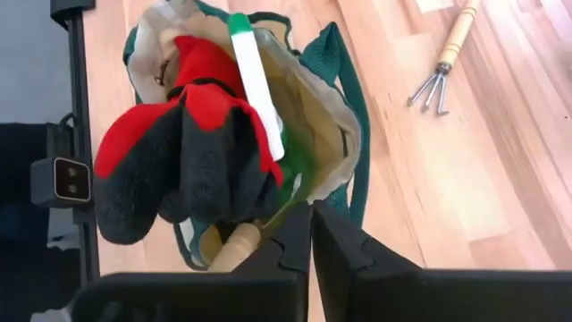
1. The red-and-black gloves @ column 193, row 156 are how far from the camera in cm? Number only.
10.1
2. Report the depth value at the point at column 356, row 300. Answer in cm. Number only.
6.0
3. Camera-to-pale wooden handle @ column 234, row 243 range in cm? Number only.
16.8
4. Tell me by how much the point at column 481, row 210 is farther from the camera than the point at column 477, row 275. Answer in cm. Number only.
26.0
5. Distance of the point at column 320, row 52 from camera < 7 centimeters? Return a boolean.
False
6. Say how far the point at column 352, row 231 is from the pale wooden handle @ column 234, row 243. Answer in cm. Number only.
10.5
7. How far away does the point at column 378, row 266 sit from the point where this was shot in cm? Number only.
6.0
